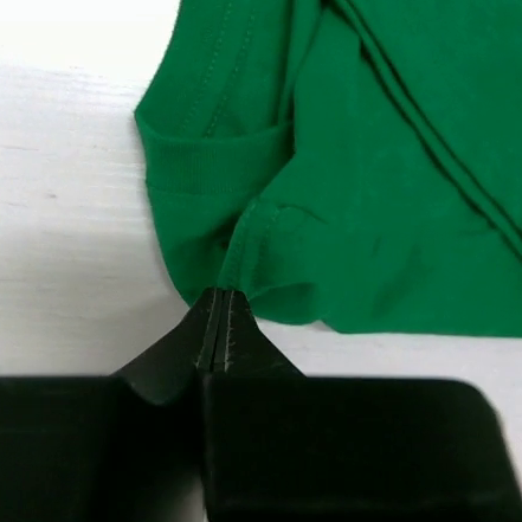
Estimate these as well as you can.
Relative to the jaws, the side-to-side position of the green t-shirt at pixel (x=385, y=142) is 6 cm to the right.
Relative to the camera, the green t-shirt sits at a depth of 17 cm.
